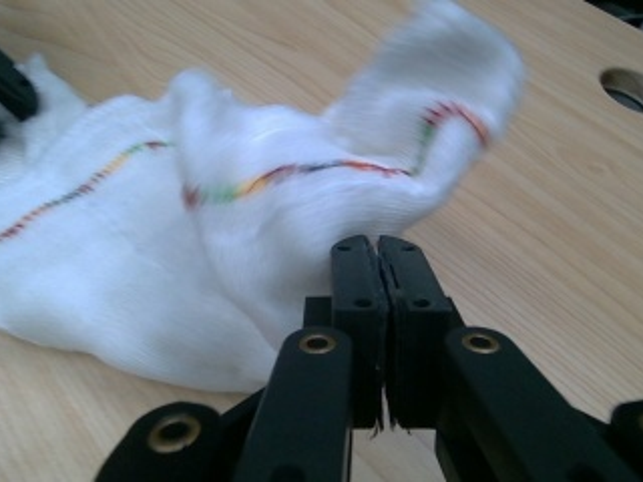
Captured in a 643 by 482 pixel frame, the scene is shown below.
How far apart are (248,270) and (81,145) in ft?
0.384

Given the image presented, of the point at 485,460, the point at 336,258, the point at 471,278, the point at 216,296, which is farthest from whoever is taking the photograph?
the point at 471,278

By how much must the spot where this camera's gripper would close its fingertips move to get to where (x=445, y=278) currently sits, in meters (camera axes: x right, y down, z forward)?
(0.041, 0.010, 0.076)

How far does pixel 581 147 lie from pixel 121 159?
0.243m

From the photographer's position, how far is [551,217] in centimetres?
21.4

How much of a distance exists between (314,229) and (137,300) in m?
0.069

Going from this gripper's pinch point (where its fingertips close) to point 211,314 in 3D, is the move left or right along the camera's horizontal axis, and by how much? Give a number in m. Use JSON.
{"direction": "left", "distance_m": 0.046}

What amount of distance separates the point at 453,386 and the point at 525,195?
18.2cm

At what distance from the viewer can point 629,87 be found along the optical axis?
0.305 meters

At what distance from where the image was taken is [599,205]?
0.222m

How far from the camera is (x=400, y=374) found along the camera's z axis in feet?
0.250

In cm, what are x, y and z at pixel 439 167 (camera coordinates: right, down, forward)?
(3.2, -2.0, 11.6)

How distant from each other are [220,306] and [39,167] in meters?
0.110

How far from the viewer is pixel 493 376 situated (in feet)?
0.198

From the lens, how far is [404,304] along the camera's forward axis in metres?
0.077

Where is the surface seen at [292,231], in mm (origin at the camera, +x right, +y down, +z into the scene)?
(-7, -2, 104)

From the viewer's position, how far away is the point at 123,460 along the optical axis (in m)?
0.051

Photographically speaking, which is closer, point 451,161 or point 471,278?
point 451,161

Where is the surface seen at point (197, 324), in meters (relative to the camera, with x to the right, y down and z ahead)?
(-0.037, 0.025, 0.133)

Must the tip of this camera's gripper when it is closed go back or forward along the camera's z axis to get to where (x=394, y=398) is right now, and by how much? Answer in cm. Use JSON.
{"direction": "back", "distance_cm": 3.4}

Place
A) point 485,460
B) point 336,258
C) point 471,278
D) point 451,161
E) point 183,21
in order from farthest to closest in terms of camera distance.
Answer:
point 183,21 → point 471,278 → point 451,161 → point 336,258 → point 485,460

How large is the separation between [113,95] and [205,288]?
0.474ft

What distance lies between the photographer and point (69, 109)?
204mm

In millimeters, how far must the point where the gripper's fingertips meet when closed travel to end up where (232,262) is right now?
36

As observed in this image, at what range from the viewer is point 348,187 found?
0.103 metres

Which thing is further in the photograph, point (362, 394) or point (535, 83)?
point (535, 83)

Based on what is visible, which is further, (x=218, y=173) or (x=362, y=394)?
(x=218, y=173)
